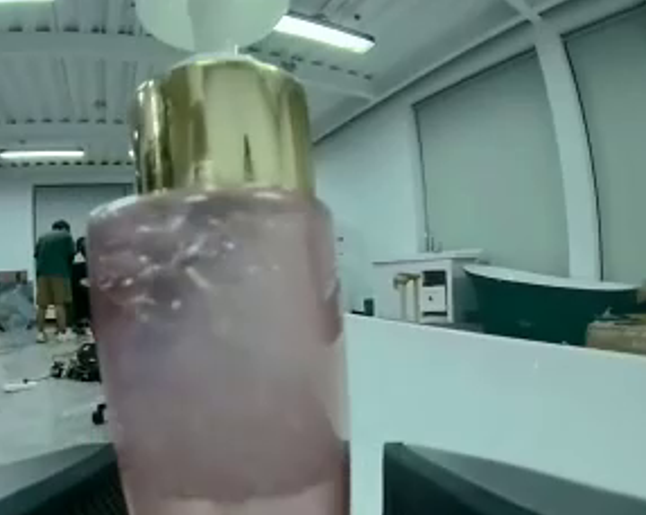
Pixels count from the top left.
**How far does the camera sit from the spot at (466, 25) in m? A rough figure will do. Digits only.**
2.9

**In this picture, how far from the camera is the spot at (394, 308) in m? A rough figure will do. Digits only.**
3.5

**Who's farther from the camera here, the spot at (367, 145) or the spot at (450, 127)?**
spot at (367, 145)

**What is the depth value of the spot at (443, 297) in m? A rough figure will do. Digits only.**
3.0

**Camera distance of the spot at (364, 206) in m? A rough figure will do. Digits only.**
4.6

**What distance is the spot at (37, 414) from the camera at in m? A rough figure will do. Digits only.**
1.4

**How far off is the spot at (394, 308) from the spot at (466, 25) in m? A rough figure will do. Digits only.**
2.8

